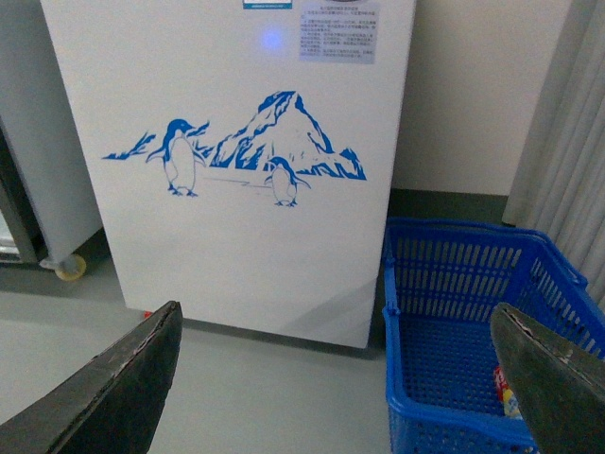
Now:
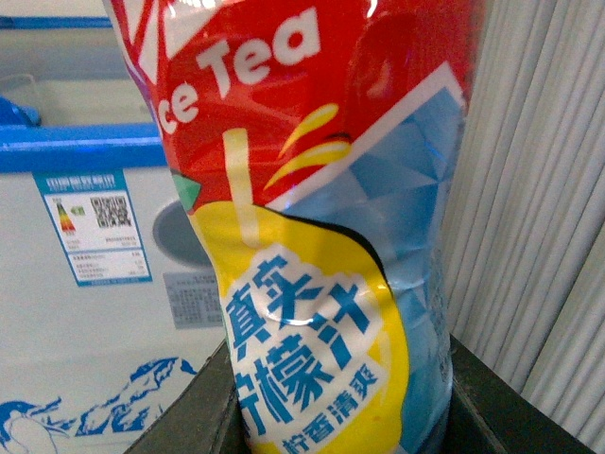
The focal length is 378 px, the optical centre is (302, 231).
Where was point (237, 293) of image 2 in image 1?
moved
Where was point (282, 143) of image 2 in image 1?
out of view
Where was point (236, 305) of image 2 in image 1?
moved
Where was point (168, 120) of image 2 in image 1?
out of view
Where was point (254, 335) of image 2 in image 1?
moved
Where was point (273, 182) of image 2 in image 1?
out of view
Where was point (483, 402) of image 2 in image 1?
on the gripper
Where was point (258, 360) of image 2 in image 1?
moved
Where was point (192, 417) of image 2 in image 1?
on the gripper
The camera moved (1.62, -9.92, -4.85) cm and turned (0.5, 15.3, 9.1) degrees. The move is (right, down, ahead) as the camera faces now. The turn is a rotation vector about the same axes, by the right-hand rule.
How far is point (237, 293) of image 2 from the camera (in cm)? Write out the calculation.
In image 1: it moved, so can't triangulate
Estimated depth ≈ 6.6 cm
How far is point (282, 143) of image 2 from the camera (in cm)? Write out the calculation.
In image 1: out of view, so can't triangulate
Estimated depth ≈ 5.7 cm
